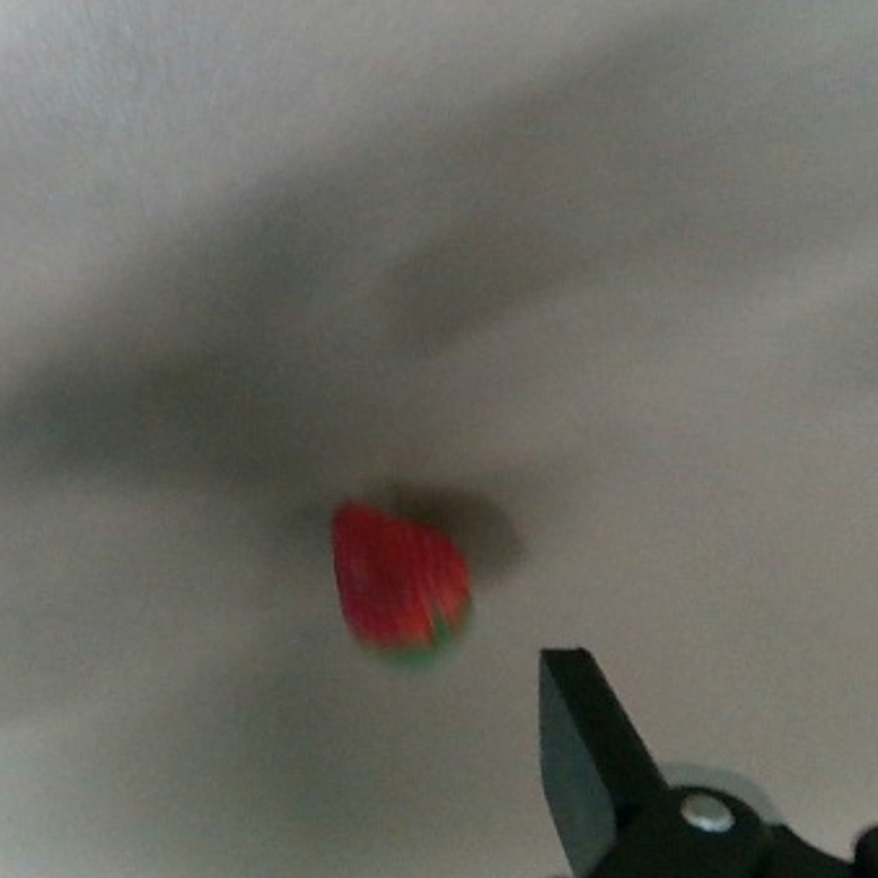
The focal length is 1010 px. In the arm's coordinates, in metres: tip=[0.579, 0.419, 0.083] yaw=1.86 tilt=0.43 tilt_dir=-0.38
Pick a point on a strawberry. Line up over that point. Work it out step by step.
Strawberry: pixel (400, 571)
Going straight down, the gripper lands at: (356, 415)
Gap right in the picture ≈ 0.015 m
Gap up in the picture ≈ -0.025 m
Picture right, in the arm's axes = (cos(yaw), sin(yaw)) = (cos(1.86), sin(1.86)) = (-0.285, 0.958)
Picture up, in the arm's axes = (-sin(yaw), cos(yaw)) = (-0.958, -0.285)
Move = gap right × picture right + gap up × picture up = 0.015 × (-0.285, 0.958) + (-0.025) × (-0.958, -0.285) = (0.020, 0.021) m
Goal = tip + move = (0.579, 0.419) + (0.020, 0.021) = (0.599, 0.440) m
Distance to move = √(0.020² + 0.021²) = 0.029 m
Already lined up (within 0.02 m)? 0.029 ≥ 0.02, so no
